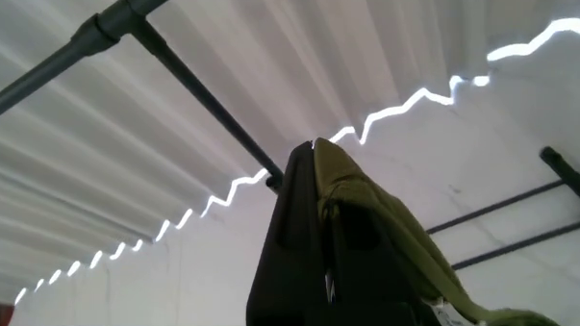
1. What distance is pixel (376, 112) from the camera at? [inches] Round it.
58 inches
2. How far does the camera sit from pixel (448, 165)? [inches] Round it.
48 inches
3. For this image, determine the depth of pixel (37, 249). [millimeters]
1771 millimeters
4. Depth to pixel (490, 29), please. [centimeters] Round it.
122 centimeters
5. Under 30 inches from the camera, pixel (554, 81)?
no
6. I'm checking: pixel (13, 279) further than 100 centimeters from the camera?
yes
